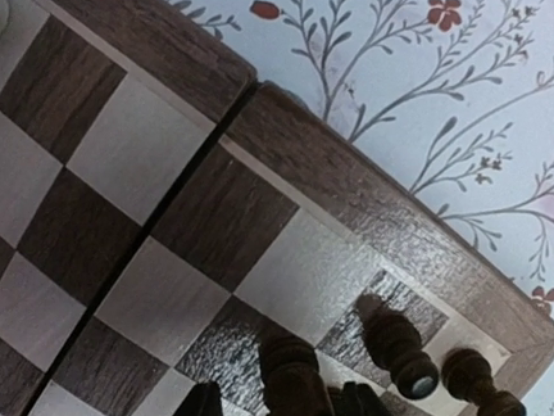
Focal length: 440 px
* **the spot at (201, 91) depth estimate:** 10.8 centimetres.
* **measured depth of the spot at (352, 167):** 11.5 centimetres.
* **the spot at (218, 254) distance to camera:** 11.7 centimetres.
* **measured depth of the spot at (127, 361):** 12.1 centimetres.
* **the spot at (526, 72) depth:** 13.9 centimetres.
